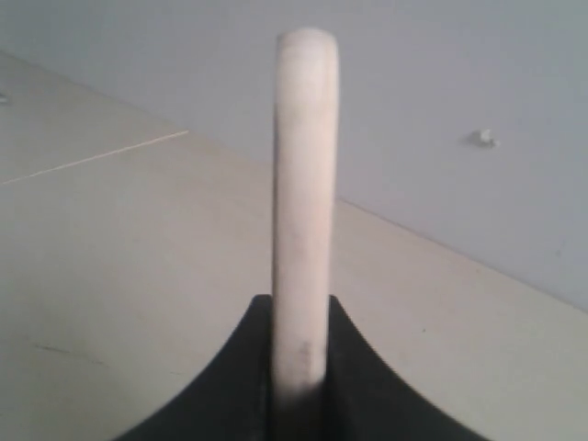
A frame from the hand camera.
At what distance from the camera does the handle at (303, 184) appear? Approximately 79mm.
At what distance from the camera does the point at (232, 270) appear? Approximately 445mm.
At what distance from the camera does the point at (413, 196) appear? Approximately 485mm.
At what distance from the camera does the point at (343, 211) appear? Approximately 544mm.
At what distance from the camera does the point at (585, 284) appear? Approximately 391mm.
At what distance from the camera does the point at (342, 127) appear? Approximately 519mm.
